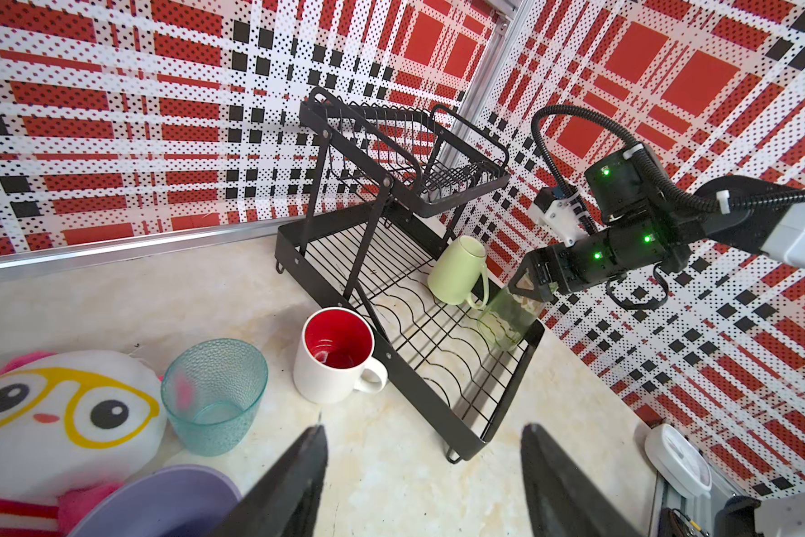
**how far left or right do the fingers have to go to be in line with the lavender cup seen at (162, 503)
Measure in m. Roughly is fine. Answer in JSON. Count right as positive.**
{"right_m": -0.18}

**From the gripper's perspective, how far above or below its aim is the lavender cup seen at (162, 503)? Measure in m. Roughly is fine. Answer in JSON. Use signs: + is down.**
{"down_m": 0.14}

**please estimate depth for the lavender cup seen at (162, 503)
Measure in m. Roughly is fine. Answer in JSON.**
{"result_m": 0.20}

